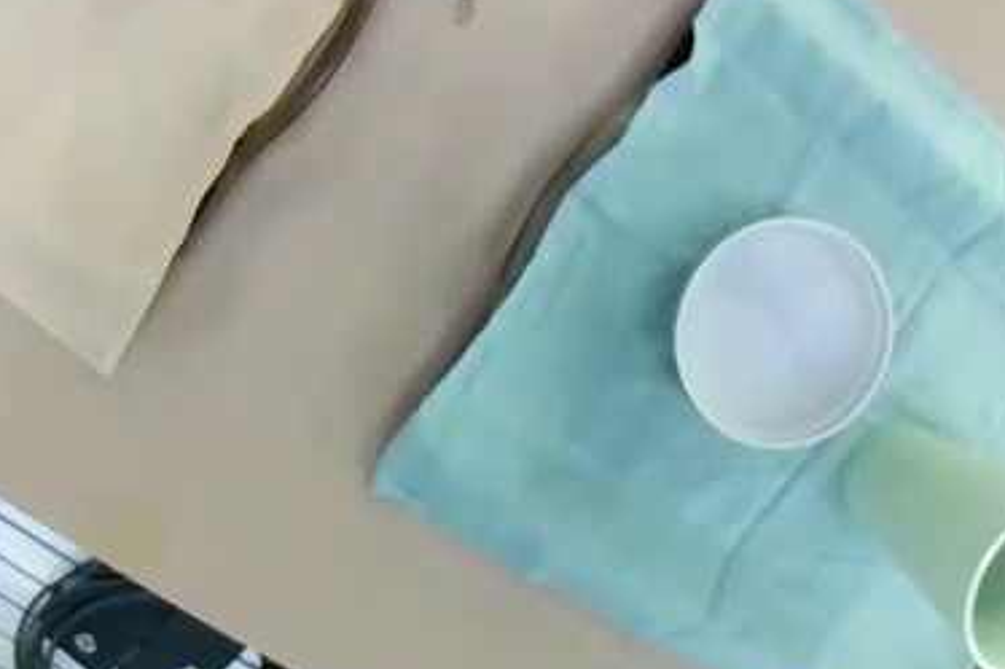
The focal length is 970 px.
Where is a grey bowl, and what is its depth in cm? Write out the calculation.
Position in the image: (783, 334)
Opposite edges: (785, 218), (785, 450)
Apparent span = 450 - 218 = 232 px
Physical span ≈ 11.4 cm
Depth = focal length · physical span / apparent span = 970 · 11.4 / 232 = 47.7 cm
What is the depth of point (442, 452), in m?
0.488
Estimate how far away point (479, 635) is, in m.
0.556
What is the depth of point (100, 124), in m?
0.446
